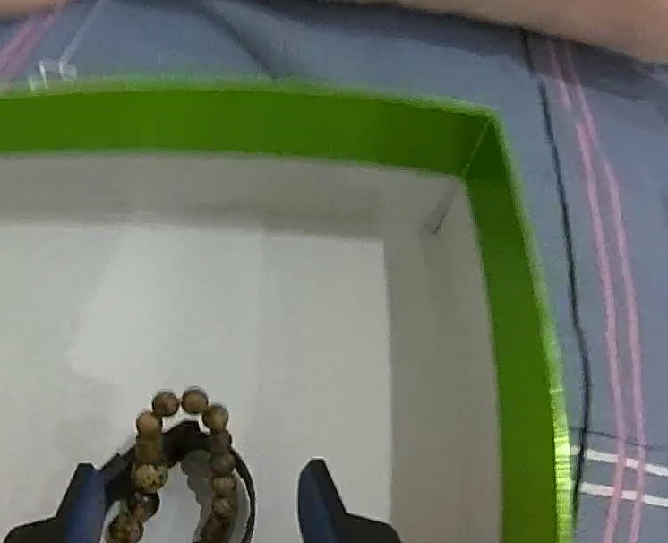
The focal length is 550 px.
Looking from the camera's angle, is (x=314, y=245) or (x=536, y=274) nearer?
(x=536, y=274)

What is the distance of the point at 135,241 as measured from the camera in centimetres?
21.6

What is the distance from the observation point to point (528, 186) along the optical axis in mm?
268

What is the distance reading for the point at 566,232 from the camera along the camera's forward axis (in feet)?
0.843

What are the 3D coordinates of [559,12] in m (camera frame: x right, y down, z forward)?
(0.148, -0.161, 0.298)

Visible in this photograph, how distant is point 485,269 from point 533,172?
0.380 feet

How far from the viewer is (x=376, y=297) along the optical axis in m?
0.219

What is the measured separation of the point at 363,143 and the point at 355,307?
6.3 centimetres

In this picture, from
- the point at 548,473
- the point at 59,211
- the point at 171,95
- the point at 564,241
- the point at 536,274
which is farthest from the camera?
the point at 564,241

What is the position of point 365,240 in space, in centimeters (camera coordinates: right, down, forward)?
(1.3, -1.3, 23.1)

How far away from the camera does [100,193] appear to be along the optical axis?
0.680 feet

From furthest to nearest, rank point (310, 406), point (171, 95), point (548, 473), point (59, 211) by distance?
1. point (59, 211)
2. point (310, 406)
3. point (171, 95)
4. point (548, 473)

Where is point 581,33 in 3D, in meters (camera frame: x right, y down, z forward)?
(0.171, -0.158, 0.316)

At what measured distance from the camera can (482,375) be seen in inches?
6.90

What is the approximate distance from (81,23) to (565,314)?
1.026 ft

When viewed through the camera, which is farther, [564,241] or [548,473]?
[564,241]

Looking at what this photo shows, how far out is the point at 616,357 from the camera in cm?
22.7

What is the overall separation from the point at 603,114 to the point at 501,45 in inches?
3.08

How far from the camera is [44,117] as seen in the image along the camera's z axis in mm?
169

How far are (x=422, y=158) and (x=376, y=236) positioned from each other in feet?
0.149

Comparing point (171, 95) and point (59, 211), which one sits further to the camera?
point (59, 211)

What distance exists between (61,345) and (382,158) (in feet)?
0.457

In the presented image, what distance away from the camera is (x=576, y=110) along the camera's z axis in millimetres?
311
